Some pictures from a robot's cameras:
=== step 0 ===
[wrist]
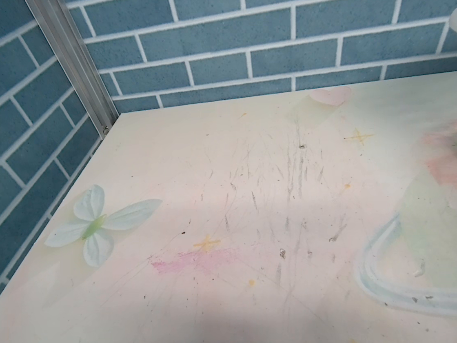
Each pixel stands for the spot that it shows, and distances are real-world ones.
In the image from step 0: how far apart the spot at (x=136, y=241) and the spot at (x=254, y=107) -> 23.3 cm
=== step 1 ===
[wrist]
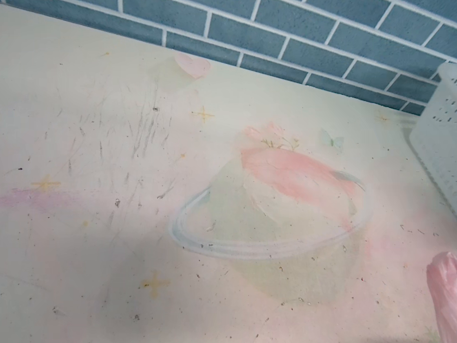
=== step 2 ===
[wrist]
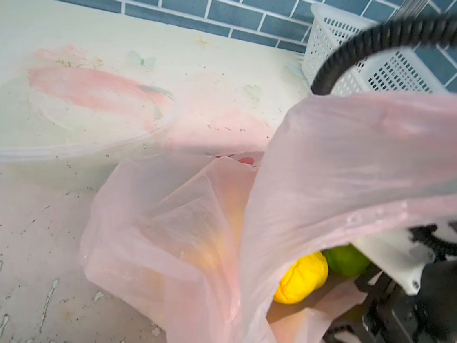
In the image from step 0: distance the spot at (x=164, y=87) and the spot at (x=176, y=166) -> 18.4 cm
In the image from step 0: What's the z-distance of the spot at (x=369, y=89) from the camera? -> 36.3 cm
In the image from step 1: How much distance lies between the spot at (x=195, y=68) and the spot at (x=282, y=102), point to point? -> 13.8 cm
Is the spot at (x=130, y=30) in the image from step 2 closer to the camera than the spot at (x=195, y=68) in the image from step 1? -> no
